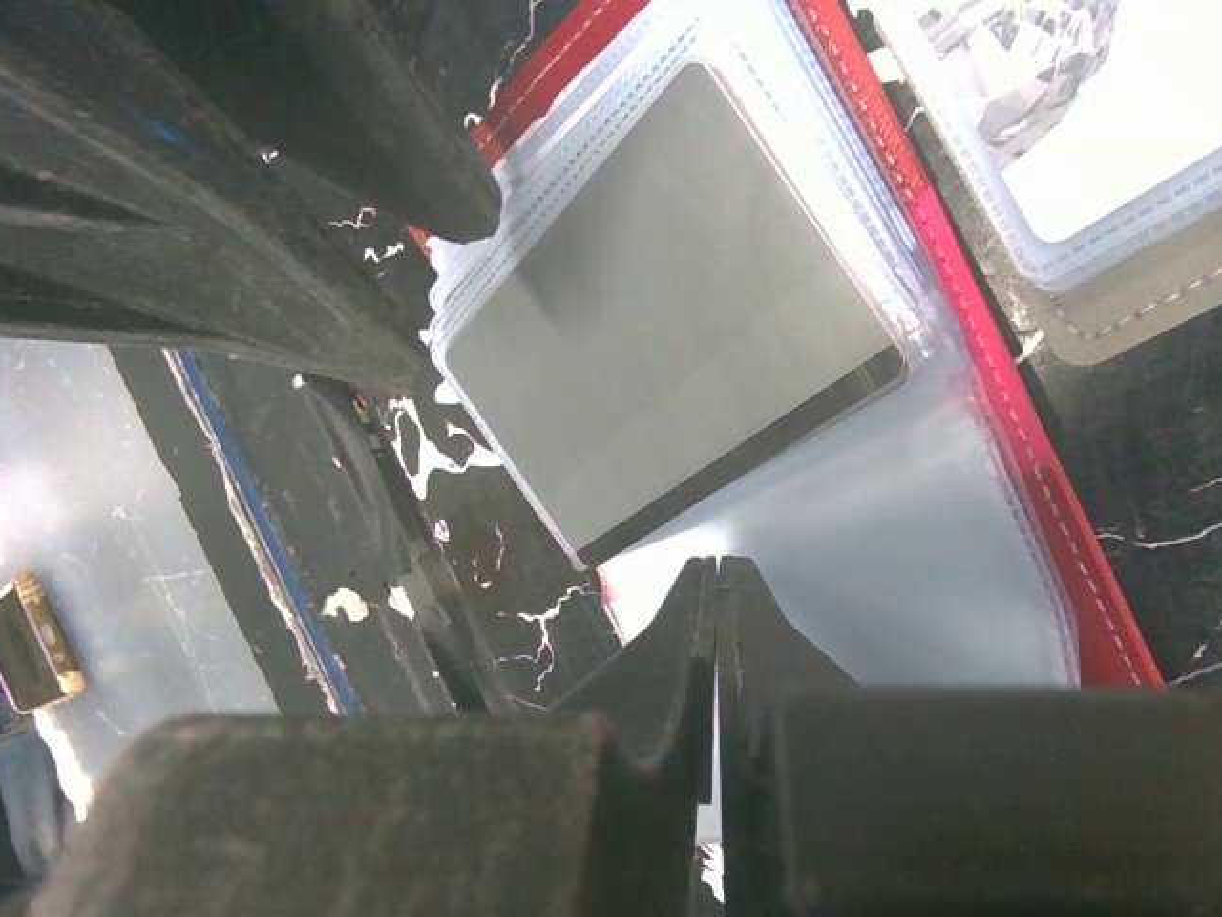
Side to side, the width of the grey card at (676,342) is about 54 mm.
